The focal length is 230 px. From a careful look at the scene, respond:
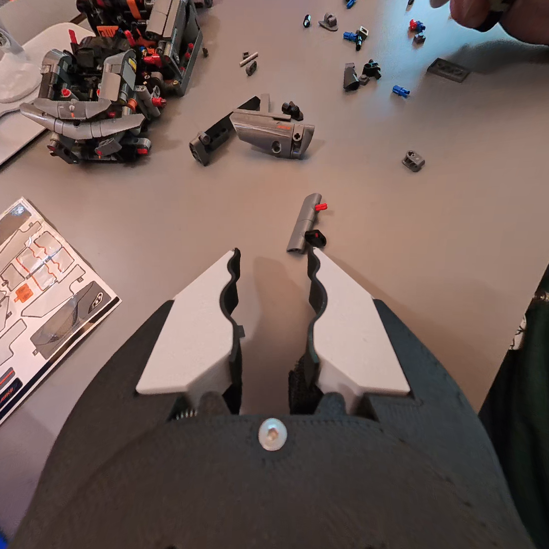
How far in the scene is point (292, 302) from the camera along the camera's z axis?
15.8 centimetres

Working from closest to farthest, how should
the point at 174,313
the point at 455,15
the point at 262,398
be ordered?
the point at 174,313 → the point at 262,398 → the point at 455,15

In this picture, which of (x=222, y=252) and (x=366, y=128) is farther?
(x=366, y=128)

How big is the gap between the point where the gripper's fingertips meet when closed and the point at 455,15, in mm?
260

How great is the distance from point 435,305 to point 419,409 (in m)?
0.113

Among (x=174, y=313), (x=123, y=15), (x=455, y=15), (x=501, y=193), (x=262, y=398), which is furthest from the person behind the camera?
(x=123, y=15)

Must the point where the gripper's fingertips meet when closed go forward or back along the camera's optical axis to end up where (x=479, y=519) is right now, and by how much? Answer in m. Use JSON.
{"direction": "back", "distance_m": 0.113}

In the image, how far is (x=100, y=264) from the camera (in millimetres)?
185

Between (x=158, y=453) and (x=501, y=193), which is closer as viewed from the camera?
(x=158, y=453)

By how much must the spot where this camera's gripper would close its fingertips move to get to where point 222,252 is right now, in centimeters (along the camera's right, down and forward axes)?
(-4.0, -0.1, 2.5)

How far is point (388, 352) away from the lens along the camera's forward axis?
71 millimetres

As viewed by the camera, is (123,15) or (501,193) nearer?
(501,193)

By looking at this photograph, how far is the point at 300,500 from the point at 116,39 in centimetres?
34.1

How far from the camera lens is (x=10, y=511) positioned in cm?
13.5

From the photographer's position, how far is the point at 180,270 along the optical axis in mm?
176

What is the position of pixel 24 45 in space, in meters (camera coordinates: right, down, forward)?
(-0.328, -0.300, 0.302)

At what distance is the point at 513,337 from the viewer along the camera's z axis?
13.7 cm

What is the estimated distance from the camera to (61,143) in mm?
201

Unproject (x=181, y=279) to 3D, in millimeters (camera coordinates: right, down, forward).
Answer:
(-70, 4, 173)

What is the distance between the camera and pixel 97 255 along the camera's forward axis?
0.188m

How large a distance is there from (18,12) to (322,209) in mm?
572

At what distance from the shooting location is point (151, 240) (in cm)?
18.7

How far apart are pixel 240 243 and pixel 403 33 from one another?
279 mm

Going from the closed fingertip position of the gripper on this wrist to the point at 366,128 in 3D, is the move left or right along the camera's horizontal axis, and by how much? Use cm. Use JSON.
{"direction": "right", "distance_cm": 8.0}

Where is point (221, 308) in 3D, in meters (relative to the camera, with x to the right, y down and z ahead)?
(-0.020, 0.013, 0.088)

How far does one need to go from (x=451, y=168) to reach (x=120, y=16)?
1.108 feet

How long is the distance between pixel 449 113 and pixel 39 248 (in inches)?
14.48
